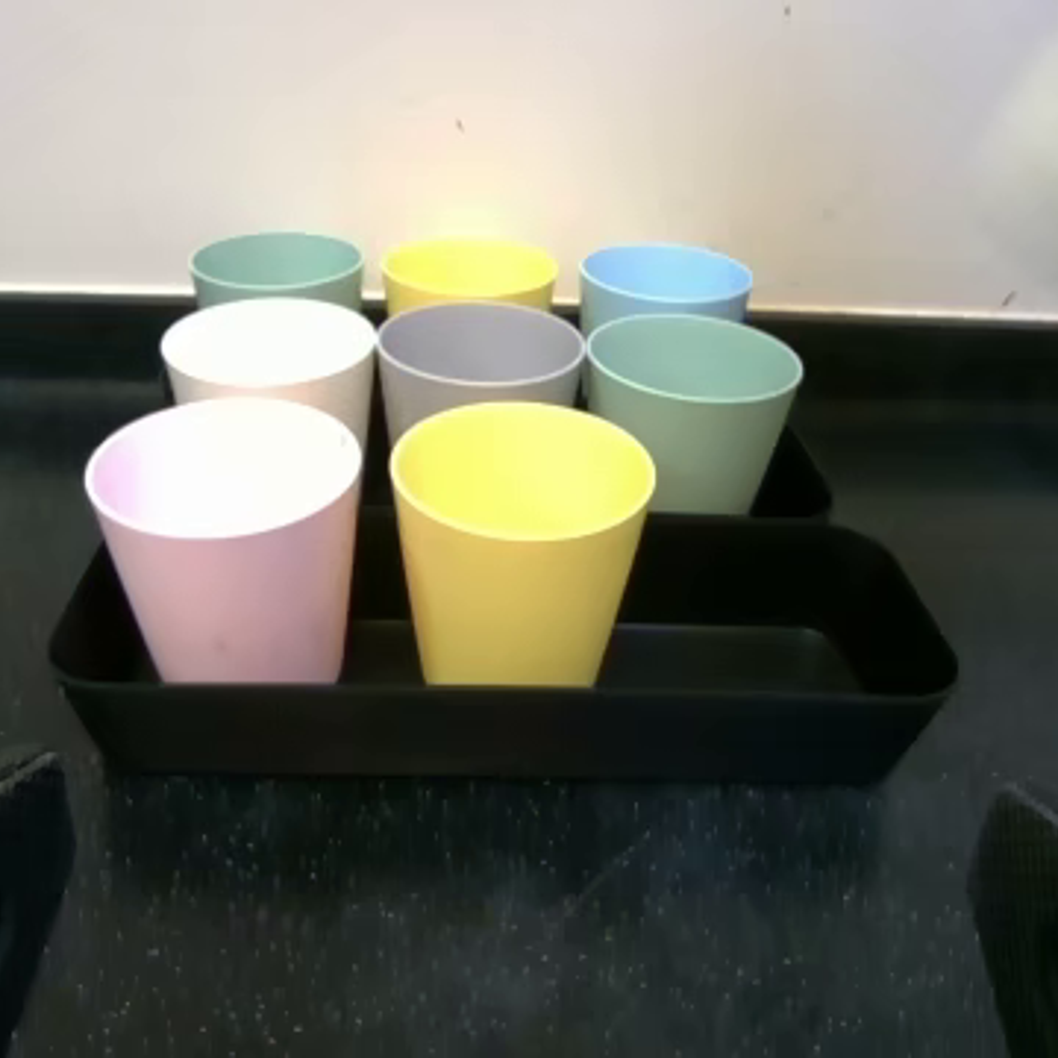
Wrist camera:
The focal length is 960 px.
(1) How broad is the yellow cup at [524, 480]?
Solution: From the image, the width of the yellow cup at [524, 480] is estimated at 6.4 cm.
(2) How far into the scene is the yellow cup at [524, 480], counting from the camera?
Solution: From the look of it, the yellow cup at [524, 480] is 30.2 cm from the camera.
(3) What's the range from the camera to the pink cup at [221, 474]?
Solution: From the look of it, the pink cup at [221, 474] is 29.3 cm from the camera.
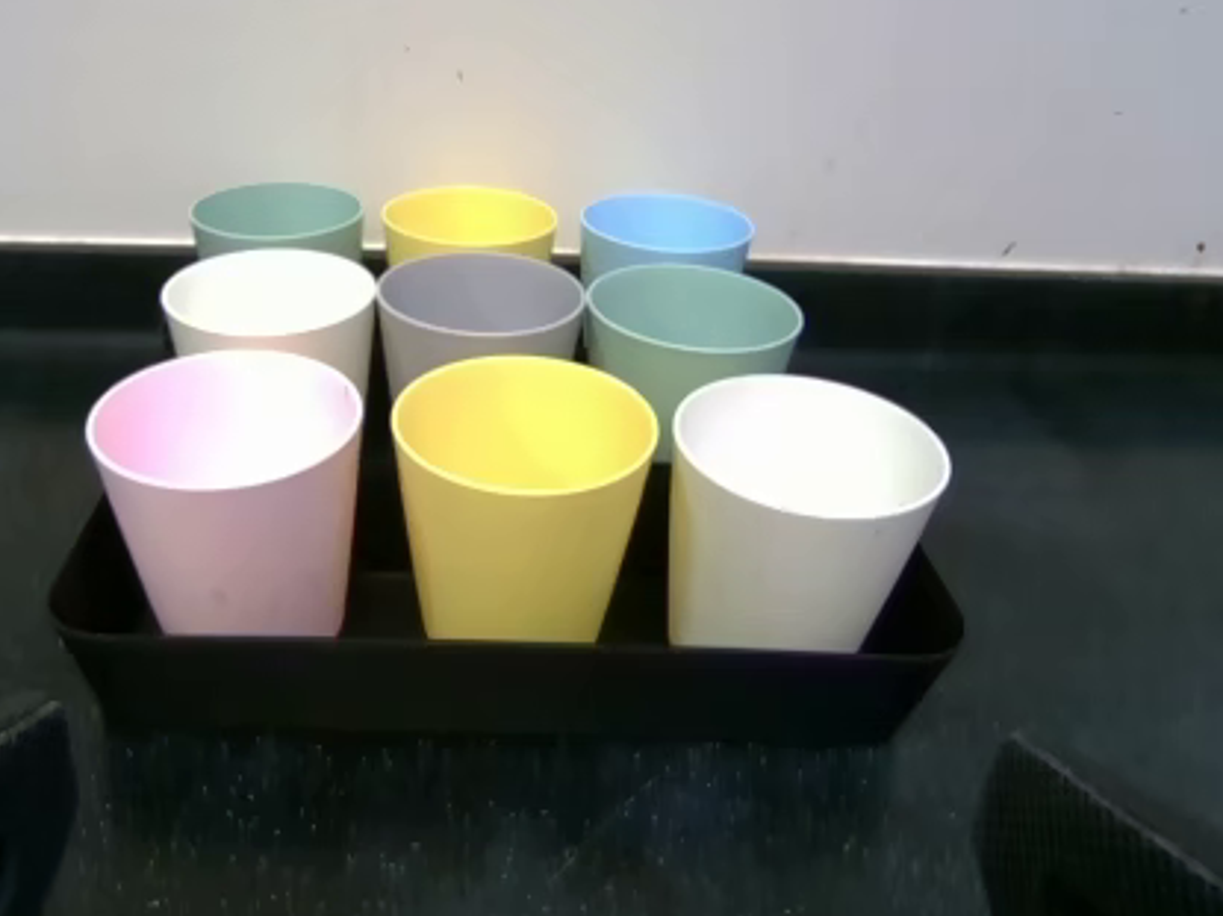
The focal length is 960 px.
(4) How far into the scene is the yellow cup at [528, 431], counting from the camera?
Solution: From the look of it, the yellow cup at [528, 431] is 30.1 cm from the camera.
(5) What's the range from the camera to the pink cup at [225, 428]?
Solution: From the look of it, the pink cup at [225, 428] is 29.4 cm from the camera.
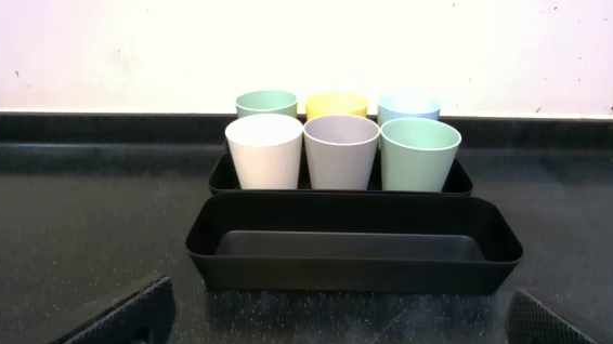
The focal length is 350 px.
(6) How far into the scene is the black plastic tray at [413, 243], counting from the camera?
Solution: From the look of it, the black plastic tray at [413, 243] is 33.3 cm from the camera.
(7) What's the range from the camera to the yellow cup at [334, 103]?
Solution: From the look of it, the yellow cup at [334, 103] is 44.1 cm from the camera.
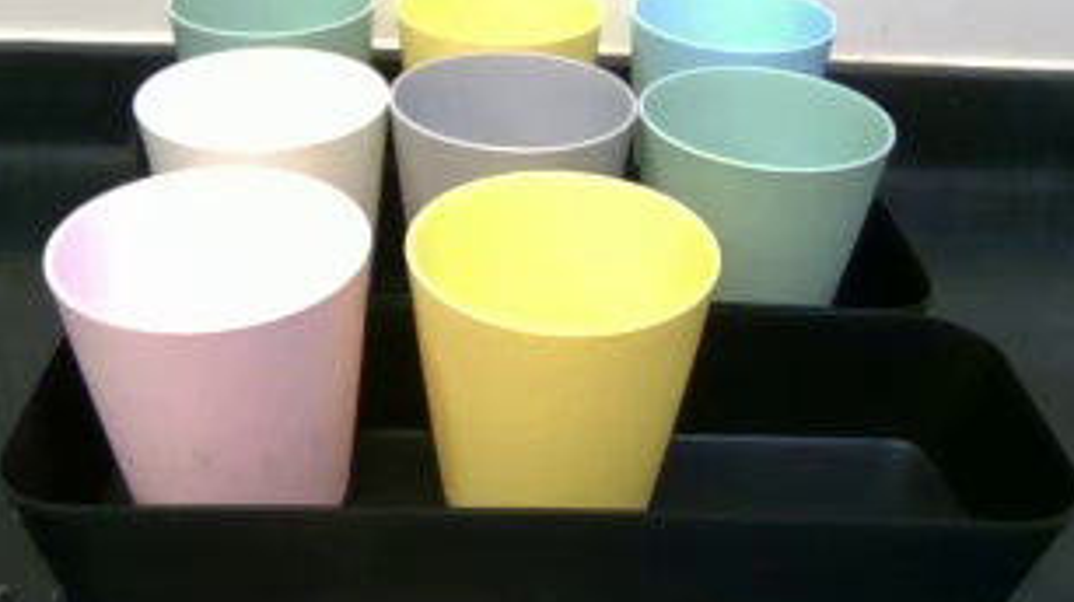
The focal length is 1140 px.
(8) How far into the scene is the tray at [827, 400], counting from the camera?
Solution: From the look of it, the tray at [827, 400] is 33.7 cm from the camera.
(9) What's the range from the camera to the pink cup at [204, 260]?
Solution: From the look of it, the pink cup at [204, 260] is 29.4 cm from the camera.
